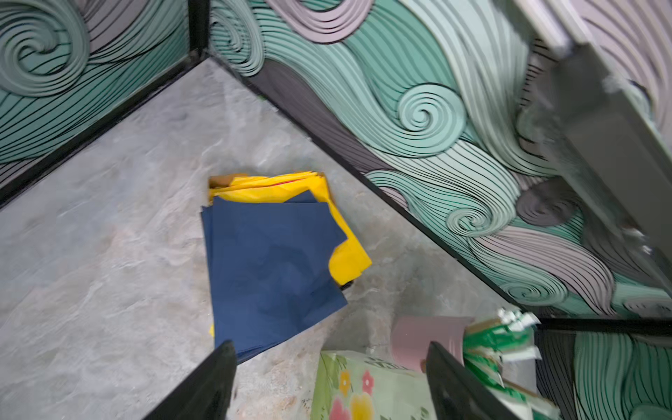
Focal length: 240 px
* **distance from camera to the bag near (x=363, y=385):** 28.1 cm.
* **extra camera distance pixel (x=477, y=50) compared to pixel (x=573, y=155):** 9.4 cm.
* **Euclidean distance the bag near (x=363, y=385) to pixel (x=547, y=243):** 56.7 cm.
